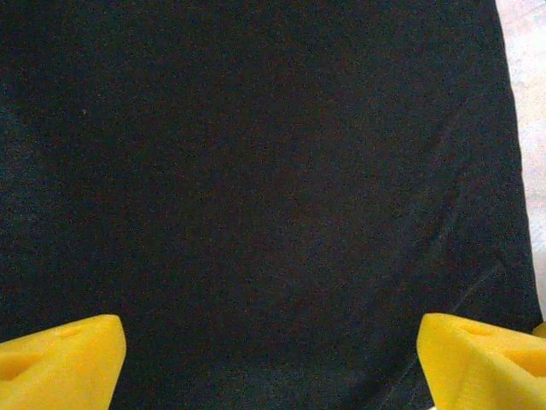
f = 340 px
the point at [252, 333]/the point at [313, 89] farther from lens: the point at [313, 89]
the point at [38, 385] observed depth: 61mm
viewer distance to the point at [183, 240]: 201mm
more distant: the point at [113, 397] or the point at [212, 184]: the point at [212, 184]
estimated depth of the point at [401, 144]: 321mm
